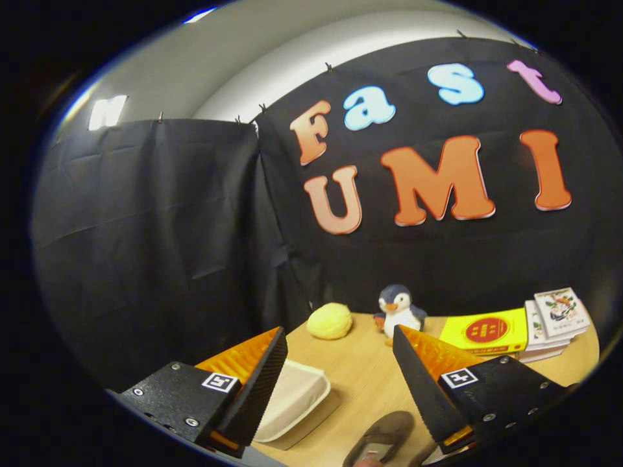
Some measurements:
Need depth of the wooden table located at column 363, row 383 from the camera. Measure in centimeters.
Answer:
The wooden table located at column 363, row 383 has a depth from the camera of 40.2 cm.
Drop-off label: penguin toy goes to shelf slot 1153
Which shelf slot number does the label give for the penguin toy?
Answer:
Slot 1153
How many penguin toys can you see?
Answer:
There is one penguin toy.
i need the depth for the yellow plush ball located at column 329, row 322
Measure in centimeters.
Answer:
The camera sees the yellow plush ball located at column 329, row 322 at a depth of 66.1 cm.
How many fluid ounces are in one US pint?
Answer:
16 fluid ounces
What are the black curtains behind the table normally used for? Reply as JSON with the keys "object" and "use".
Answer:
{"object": "black curtains", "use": "blocking light or hiding what is behind them"}
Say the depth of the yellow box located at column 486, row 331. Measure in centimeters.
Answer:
The photo places the yellow box located at column 486, row 331 at a depth of 35.4 cm.
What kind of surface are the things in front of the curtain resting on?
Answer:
They are resting on a light wood-coloured tabletop.
